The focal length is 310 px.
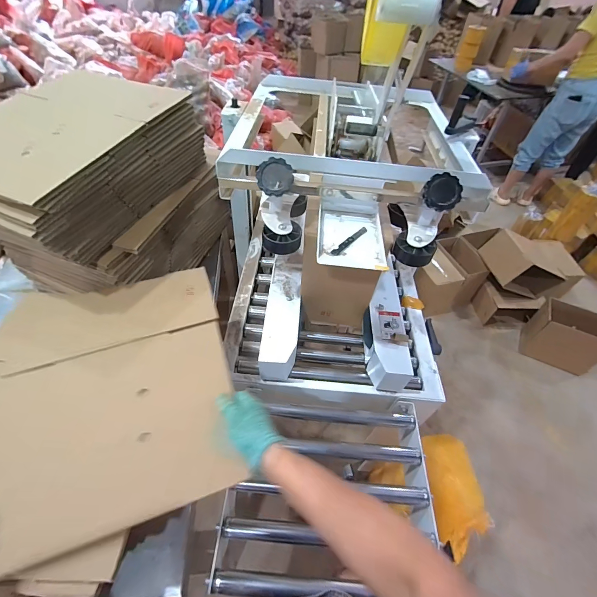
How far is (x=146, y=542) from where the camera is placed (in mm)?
494

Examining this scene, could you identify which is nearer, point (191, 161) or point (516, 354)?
point (191, 161)

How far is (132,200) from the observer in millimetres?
711

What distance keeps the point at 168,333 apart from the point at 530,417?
179.7 cm

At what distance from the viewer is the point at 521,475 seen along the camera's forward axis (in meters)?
1.44

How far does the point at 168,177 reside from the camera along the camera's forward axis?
0.78m

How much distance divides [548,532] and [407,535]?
157.9 centimetres

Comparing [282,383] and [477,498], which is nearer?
[282,383]

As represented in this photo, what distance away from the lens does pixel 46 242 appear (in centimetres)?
56.4

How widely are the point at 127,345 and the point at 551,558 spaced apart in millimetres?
1827

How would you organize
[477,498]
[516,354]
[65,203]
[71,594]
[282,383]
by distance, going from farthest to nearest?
[516,354] → [477,498] → [282,383] → [65,203] → [71,594]

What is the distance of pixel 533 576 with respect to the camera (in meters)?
1.31

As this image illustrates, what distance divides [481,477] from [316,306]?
143.1 cm

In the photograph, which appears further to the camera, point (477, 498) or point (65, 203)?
point (477, 498)

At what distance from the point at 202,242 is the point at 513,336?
2.04m

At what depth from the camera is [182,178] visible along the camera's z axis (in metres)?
0.83

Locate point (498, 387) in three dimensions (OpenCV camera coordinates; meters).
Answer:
(1.130, 0.500, 1.759)

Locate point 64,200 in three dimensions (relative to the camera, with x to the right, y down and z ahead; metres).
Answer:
(-0.426, -0.179, 0.568)

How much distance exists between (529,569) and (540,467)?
0.41m

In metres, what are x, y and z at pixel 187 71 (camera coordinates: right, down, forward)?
(-0.807, -1.652, 2.270)

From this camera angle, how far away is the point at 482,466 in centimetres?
154.8

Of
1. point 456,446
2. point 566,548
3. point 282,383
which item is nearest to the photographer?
point 282,383

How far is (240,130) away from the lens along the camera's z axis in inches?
28.46
